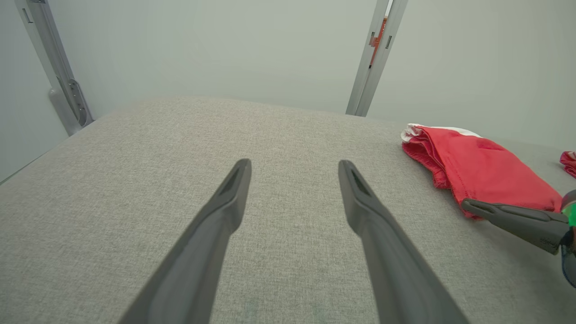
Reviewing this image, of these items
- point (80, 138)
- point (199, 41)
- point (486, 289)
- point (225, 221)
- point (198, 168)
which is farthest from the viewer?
point (199, 41)

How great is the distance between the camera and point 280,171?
0.27 m

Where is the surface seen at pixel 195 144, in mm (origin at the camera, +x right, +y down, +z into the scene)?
(-126, -13, 297)

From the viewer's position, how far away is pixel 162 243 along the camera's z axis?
0.18 meters

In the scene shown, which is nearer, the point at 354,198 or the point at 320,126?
the point at 354,198

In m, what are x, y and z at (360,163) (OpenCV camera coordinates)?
(0.099, 0.012, 0.299)

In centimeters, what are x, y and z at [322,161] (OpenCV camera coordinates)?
(4.6, 1.0, 29.2)

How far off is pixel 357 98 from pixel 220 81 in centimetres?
46.5

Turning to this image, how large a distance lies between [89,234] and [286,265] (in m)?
0.17

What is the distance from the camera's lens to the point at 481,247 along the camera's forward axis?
0.21 m

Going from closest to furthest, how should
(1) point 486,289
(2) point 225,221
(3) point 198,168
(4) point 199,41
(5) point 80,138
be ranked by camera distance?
(2) point 225,221 → (1) point 486,289 → (3) point 198,168 → (5) point 80,138 → (4) point 199,41

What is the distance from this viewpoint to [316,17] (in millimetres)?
607

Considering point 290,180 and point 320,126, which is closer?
point 290,180

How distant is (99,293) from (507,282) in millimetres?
341

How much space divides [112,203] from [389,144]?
37.3 cm

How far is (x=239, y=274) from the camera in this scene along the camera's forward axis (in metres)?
0.17

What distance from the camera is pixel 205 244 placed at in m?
0.07

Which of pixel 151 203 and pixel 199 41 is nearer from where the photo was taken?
pixel 151 203

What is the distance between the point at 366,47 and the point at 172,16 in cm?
57.9

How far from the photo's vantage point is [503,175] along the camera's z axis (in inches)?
10.05

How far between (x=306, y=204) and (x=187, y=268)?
0.18 meters

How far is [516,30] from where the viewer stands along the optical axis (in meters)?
0.58

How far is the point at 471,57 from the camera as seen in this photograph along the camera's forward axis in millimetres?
631
